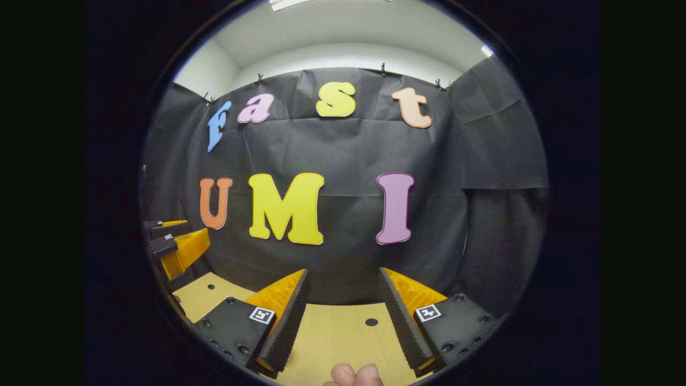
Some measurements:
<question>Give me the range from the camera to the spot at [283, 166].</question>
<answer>68.5 cm from the camera.</answer>
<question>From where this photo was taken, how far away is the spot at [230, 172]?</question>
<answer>The camera is 72.0 cm from the spot at [230, 172].</answer>
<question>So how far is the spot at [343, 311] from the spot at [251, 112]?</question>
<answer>About 121.1 cm, straight-line.</answer>
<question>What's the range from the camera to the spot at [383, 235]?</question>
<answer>It's 68.7 cm away.</answer>
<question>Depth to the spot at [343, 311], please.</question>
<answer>The camera is 71.0 cm from the spot at [343, 311].</answer>
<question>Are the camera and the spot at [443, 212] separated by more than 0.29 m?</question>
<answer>yes</answer>
